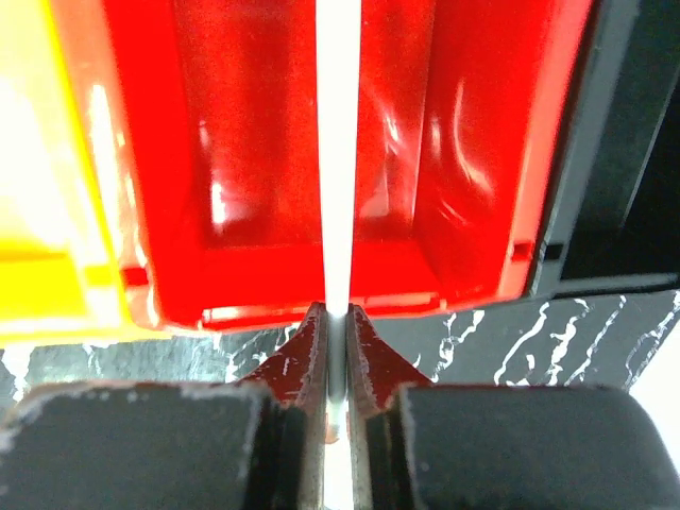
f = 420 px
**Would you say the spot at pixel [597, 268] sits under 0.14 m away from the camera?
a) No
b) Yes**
a)

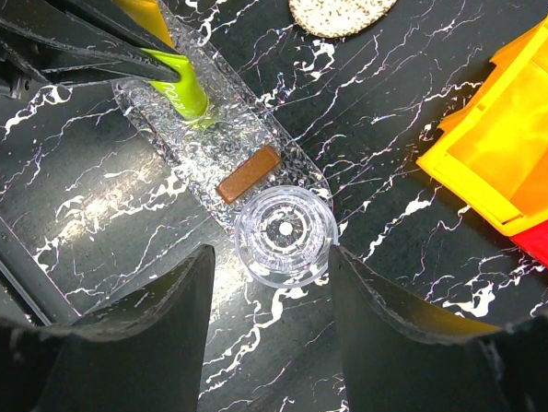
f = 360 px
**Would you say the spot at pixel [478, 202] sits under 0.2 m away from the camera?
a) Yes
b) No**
b)

